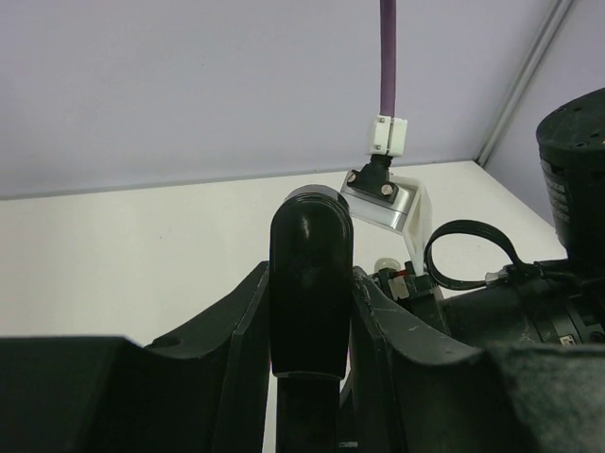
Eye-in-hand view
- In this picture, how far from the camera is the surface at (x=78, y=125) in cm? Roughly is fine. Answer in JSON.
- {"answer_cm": 54}
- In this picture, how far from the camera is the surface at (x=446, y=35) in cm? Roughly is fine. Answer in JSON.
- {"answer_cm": 65}
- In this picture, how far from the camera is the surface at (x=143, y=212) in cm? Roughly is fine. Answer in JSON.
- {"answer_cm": 56}
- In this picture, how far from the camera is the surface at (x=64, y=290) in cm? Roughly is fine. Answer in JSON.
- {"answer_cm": 44}
